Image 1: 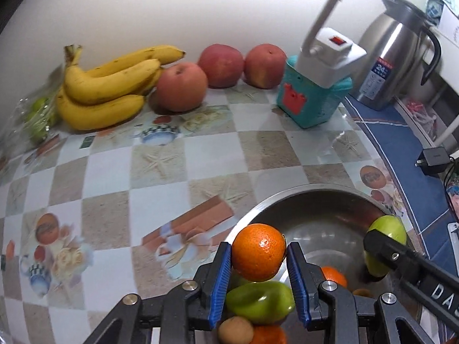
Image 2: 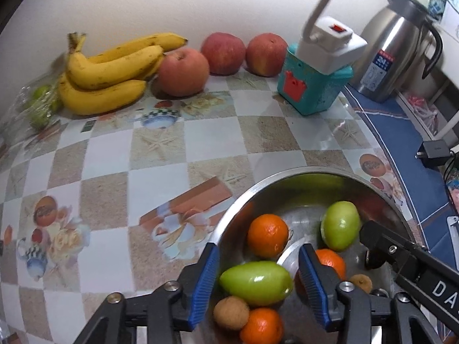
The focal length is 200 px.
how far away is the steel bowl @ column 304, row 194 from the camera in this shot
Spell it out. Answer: two hundred one millimetres
